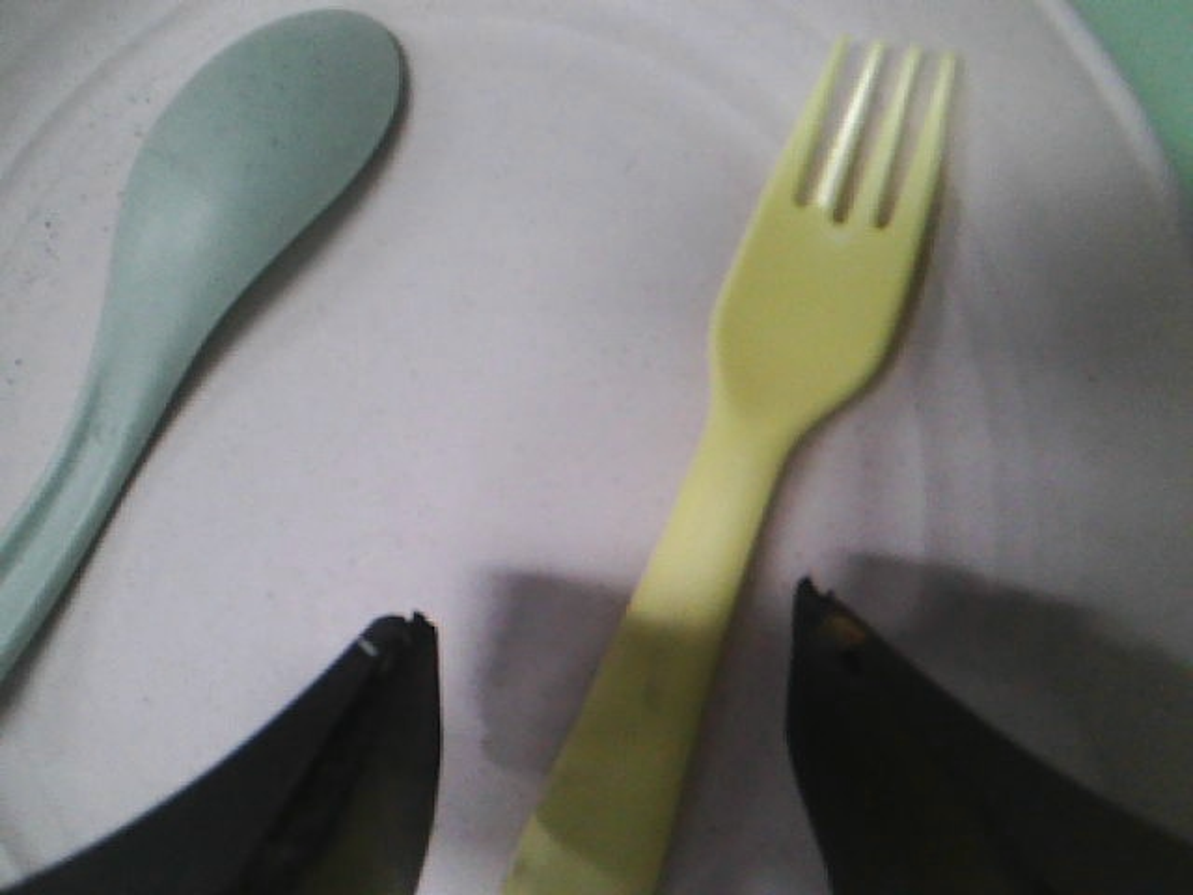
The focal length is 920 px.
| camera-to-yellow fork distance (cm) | 13.0 |
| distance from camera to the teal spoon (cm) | 14.5 |
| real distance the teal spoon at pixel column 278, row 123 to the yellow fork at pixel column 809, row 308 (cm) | 8.7 |
